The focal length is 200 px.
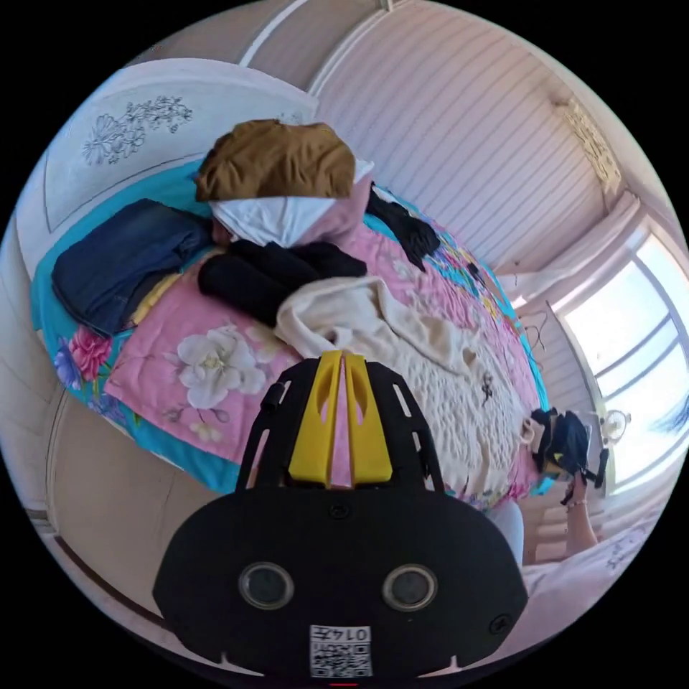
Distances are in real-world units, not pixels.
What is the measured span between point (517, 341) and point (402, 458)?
1.490 meters

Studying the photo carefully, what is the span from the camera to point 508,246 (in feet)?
4.872

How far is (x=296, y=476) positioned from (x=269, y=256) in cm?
34.6

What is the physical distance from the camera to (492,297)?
1.193m

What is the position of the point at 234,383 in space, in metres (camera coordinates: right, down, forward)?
(-0.155, 0.044, 0.255)

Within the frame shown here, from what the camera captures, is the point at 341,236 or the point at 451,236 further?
the point at 451,236

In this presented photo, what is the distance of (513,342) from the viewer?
0.977 meters

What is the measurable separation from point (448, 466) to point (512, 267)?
91.05 inches

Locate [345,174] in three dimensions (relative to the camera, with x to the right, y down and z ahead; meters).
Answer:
(-0.001, -0.376, 0.331)

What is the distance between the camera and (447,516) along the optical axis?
0.137 ft

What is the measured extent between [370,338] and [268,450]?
350 mm

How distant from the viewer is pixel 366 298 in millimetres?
380

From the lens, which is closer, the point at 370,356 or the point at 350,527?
the point at 350,527

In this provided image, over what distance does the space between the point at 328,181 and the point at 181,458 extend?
566mm

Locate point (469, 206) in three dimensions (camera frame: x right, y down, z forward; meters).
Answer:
(1.120, -1.322, 1.344)

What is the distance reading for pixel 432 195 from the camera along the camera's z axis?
4.541ft

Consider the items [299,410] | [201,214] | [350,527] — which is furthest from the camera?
[201,214]

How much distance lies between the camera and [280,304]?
1.008 ft

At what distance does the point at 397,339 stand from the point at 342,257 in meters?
0.218

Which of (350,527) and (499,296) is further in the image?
(499,296)

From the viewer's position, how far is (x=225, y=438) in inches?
9.00

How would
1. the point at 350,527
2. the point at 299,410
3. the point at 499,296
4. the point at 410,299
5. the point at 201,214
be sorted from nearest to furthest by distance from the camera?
1. the point at 350,527
2. the point at 299,410
3. the point at 201,214
4. the point at 410,299
5. the point at 499,296

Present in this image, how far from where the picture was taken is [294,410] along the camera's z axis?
81 millimetres
